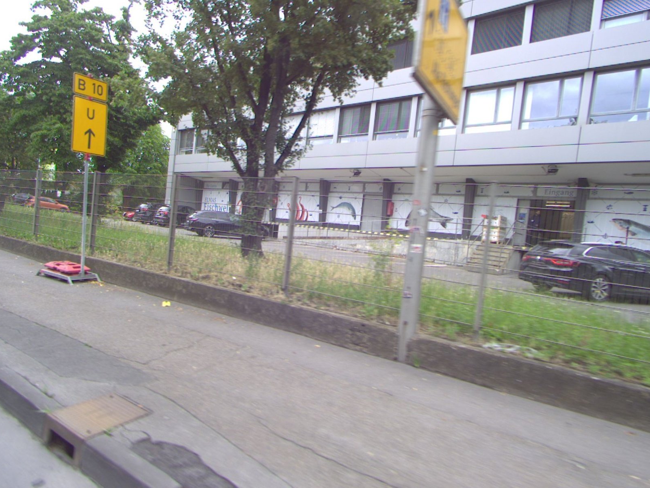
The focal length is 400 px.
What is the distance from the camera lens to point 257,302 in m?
5.42

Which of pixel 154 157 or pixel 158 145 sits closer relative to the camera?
pixel 154 157

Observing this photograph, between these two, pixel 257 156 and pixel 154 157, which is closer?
pixel 257 156

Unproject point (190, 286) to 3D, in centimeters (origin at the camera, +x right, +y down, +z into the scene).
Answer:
(-208, 63, 612)

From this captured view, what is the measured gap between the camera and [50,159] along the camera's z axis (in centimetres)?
1231

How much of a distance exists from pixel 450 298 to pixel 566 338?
134 cm

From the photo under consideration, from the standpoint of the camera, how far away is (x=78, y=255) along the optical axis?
7845 millimetres

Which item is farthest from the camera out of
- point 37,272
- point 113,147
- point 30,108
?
point 113,147

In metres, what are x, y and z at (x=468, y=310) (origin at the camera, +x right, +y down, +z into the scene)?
(1.68, 0.76, 4.72)

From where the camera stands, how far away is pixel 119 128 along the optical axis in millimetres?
14170

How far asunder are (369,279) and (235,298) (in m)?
2.01

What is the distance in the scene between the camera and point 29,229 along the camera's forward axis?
410 inches

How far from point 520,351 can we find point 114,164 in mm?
14720

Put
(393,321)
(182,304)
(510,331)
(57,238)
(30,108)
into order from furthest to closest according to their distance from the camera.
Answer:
1. (30,108)
2. (57,238)
3. (182,304)
4. (393,321)
5. (510,331)

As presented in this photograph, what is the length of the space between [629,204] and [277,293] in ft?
58.7

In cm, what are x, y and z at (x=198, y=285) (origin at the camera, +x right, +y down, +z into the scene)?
(-192, 60, 603)

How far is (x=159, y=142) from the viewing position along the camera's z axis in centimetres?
5323

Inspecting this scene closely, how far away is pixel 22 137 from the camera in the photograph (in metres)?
14.3

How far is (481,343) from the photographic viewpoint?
4.17 metres

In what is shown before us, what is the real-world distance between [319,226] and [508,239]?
476 inches

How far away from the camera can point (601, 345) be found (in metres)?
3.94

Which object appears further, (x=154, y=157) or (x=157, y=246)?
(x=154, y=157)

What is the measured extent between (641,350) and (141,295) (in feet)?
21.7
